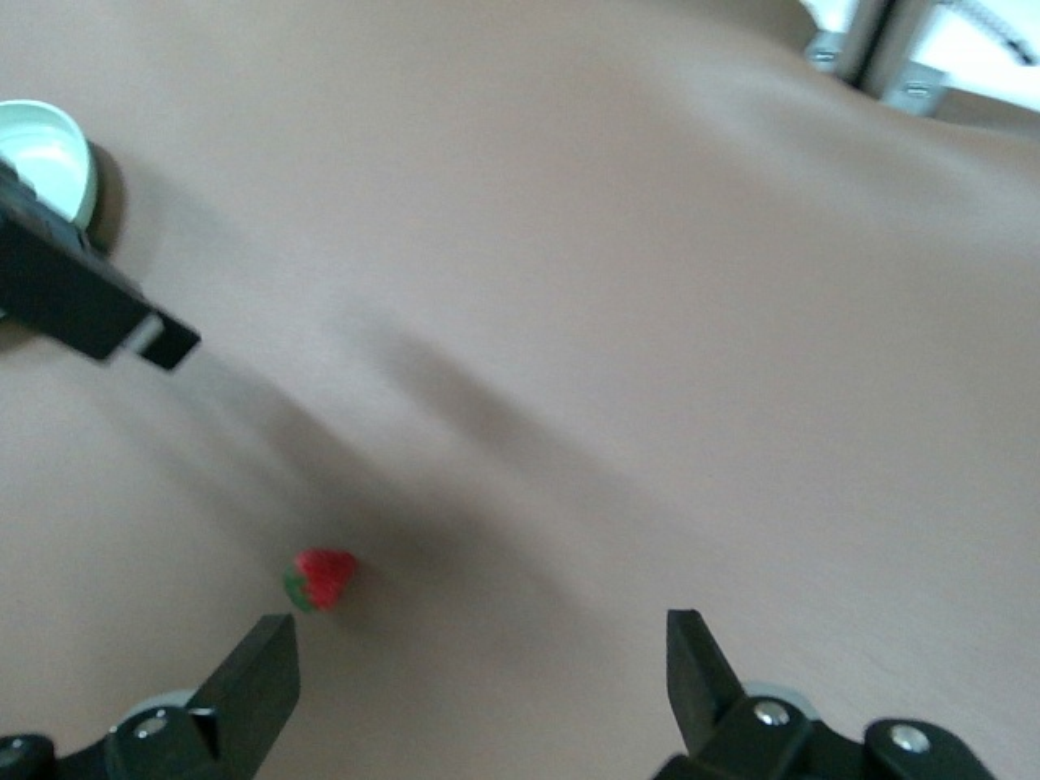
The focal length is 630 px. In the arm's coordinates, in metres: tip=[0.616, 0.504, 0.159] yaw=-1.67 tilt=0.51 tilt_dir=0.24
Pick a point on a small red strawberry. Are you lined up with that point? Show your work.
Small red strawberry: at (319, 572)
Spot straight below the gripper: (559, 623)
Gap right in the picture ~ -0.118 m
Gap up in the picture ~ 0.025 m
Picture right, in the arm's axes = (cos(yaw), sin(yaw)) = (cos(-1.67), sin(-1.67)) = (-0.099, -0.995)
Picture up, in the arm's axes = (-sin(yaw), cos(yaw)) = (0.995, -0.099)
Move = gap right * picture right + gap up * picture up = -0.118 * (-0.099, -0.995) + 0.025 * (0.995, -0.099) = (0.037, 0.115) m
New position = tip + move = (0.616, 0.504) + (0.037, 0.115) = (0.653, 0.619) m
Distance to move = sqrt(0.037**2 + 0.115**2) = 0.121 m
Lined up (within 0.02 m)? 0.121 >= 0.02, so no
